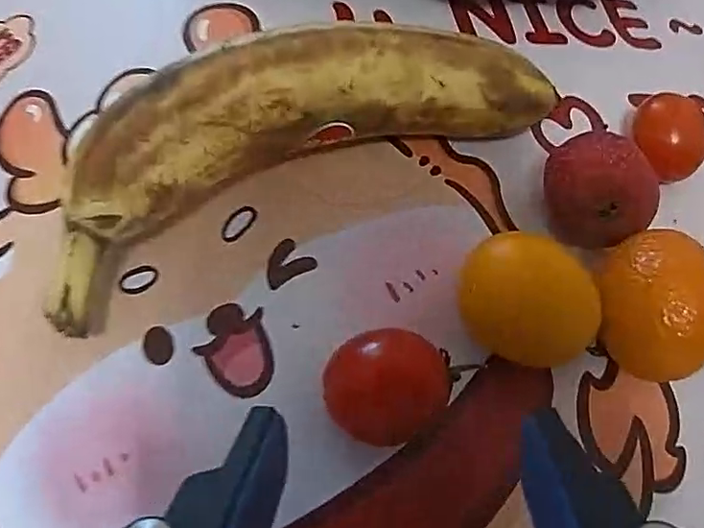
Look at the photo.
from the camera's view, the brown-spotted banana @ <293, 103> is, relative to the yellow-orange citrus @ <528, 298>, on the left.
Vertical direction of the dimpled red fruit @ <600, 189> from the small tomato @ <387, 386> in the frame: up
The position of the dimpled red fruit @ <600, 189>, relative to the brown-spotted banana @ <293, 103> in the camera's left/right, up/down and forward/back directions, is 8.1 cm to the right, 2.1 cm down and 0.5 cm forward.
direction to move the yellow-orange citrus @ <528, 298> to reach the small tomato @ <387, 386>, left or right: left
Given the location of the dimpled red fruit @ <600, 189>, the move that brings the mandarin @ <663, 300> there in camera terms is 1.0 cm to the left, 2.9 cm up and 1.8 cm forward.
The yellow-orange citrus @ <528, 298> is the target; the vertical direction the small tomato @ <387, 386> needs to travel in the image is up.
